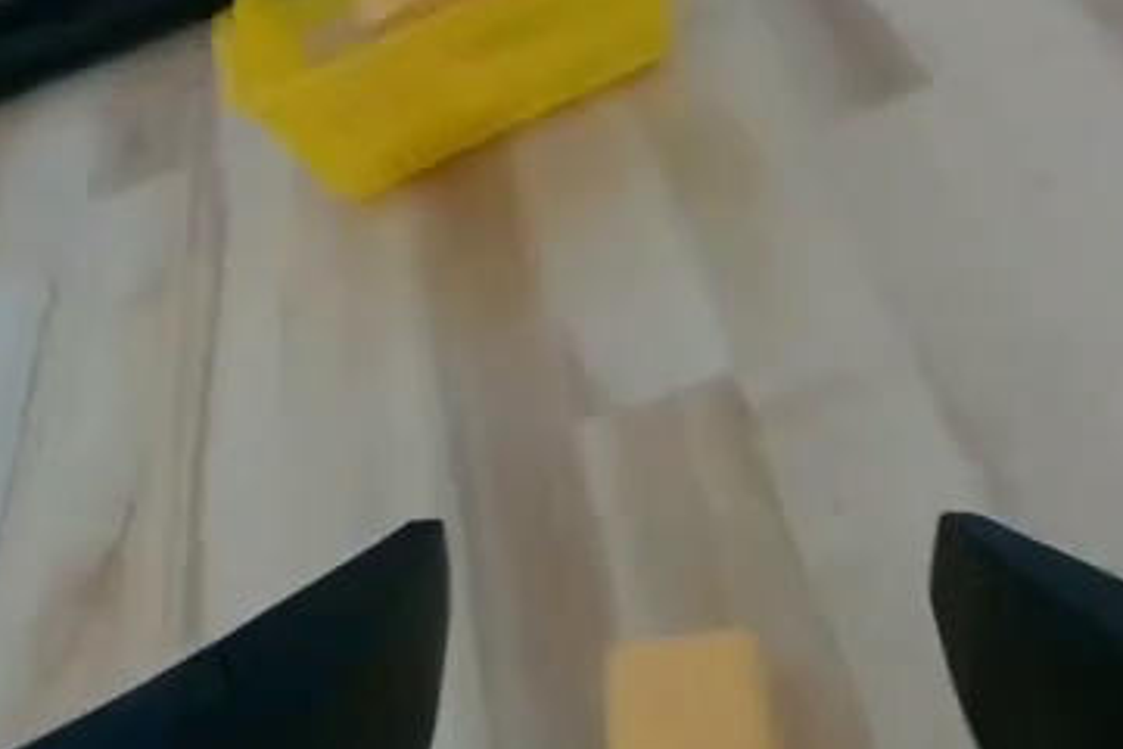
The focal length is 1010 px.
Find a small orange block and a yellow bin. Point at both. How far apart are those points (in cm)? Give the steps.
Small orange block: pixel (692, 735), depth ≈ 18.3 cm
Yellow bin: pixel (387, 104), depth ≈ 32.1 cm
Difference across the image ≈ 17.5 cm
Depth difference = 32.1 - 18.3 = 13.8 cm
Straight-line distance = √(difference across the image² + depth difference²) = √(17.5² + 13.8²) = 22.3 cm
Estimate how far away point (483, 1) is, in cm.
30.5
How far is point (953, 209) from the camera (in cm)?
27.6
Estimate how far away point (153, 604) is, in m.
0.274
